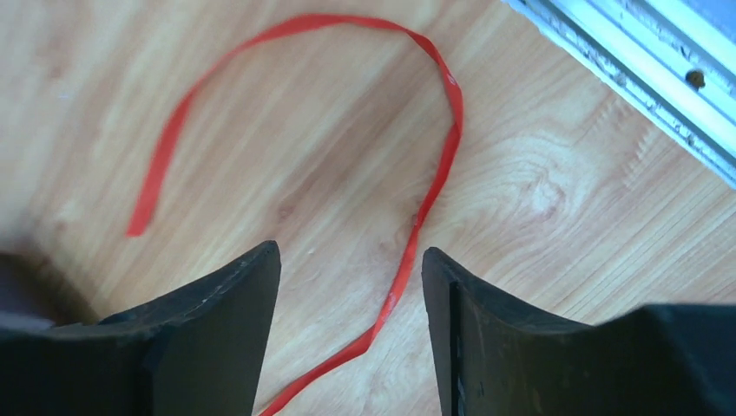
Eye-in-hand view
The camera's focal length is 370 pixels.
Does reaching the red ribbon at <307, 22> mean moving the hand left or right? Looks like left.
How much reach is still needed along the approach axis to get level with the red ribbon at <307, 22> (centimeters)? It's 10.6 centimeters.
